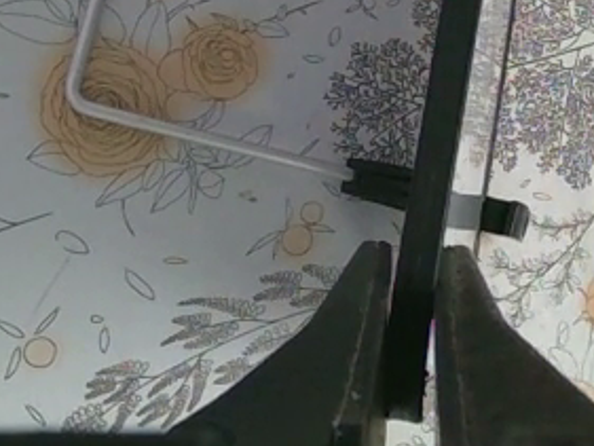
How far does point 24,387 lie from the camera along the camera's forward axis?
11.33 inches

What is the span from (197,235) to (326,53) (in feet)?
0.26

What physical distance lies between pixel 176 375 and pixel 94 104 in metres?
0.09

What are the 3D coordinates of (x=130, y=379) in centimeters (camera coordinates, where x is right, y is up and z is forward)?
(-5.1, -4.8, 30.0)

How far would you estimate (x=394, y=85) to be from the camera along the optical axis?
1.109 feet

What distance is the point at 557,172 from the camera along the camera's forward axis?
1.204ft

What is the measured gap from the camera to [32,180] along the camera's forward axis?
289 millimetres

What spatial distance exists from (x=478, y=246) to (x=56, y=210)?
15.5cm

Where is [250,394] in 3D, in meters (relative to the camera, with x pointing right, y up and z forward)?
(-0.004, -0.016, 0.090)

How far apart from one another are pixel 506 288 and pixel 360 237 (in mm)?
67

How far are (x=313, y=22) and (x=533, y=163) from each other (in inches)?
4.29

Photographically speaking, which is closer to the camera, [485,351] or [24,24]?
[485,351]

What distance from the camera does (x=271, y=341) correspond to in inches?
12.52

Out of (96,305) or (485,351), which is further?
(96,305)

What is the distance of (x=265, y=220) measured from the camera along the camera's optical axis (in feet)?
1.04

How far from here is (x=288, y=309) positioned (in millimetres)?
320

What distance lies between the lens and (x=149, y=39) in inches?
11.93

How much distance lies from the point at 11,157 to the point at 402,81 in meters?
0.14

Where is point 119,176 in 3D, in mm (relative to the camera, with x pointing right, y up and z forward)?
(-55, 15, 299)

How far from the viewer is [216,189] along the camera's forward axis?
12.25 inches
